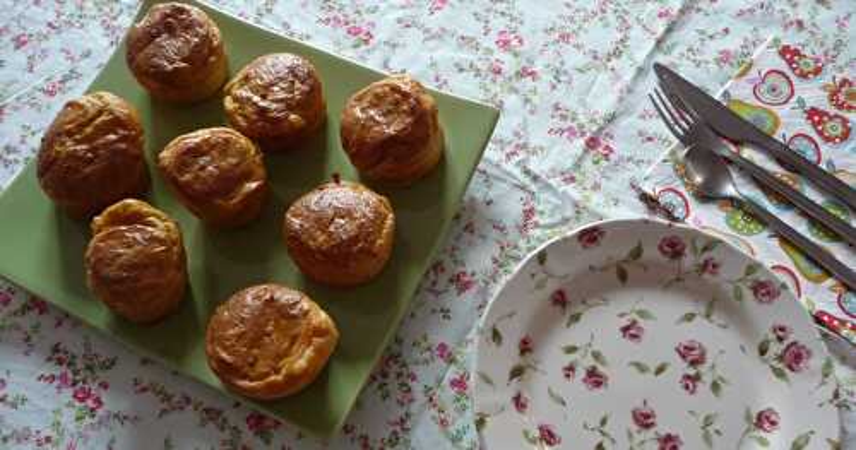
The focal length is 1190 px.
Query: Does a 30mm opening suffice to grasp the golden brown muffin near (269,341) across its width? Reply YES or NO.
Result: NO
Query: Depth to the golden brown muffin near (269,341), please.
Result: Around 0.626m.
